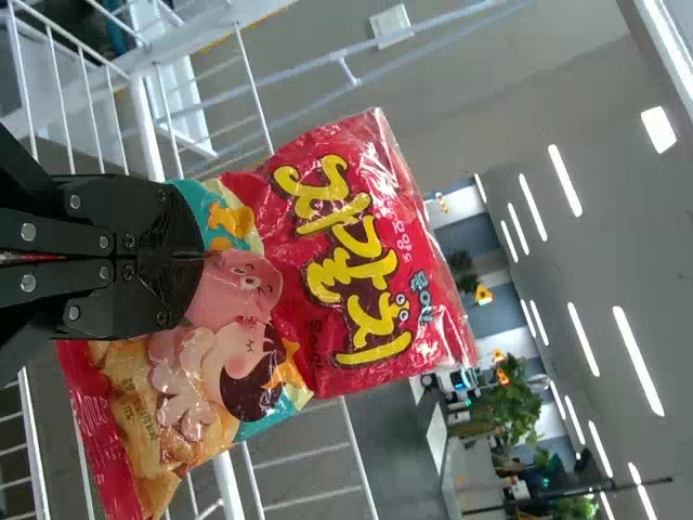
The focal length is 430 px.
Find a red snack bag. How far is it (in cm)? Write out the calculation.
Pixel: (369, 303)
Endpoints: (302, 135), (392, 379)
Apparent span = sqrt((392 - 302)^2 + (379 - 135)^2) = 260 px
True span: about 14.4 cm
Distance from the camera = focal length * true span / apparent span = 430 * 14.4 / 260 = 23.8 cm
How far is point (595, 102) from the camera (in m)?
1.55
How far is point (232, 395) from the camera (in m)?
0.20
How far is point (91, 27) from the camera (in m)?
1.75
